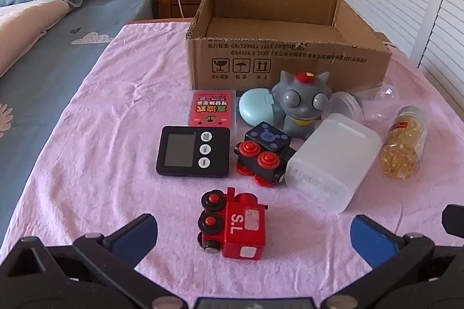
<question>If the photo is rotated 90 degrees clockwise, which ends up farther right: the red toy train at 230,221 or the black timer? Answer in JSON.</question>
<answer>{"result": "the black timer"}</answer>
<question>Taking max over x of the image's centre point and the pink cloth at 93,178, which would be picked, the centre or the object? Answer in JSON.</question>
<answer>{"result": "the centre"}</answer>
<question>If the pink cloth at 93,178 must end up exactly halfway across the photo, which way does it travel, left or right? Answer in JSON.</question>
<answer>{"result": "right"}</answer>
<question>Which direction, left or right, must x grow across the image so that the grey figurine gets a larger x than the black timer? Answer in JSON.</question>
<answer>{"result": "right"}</answer>
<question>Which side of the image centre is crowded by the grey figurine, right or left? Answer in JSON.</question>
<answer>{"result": "right"}</answer>
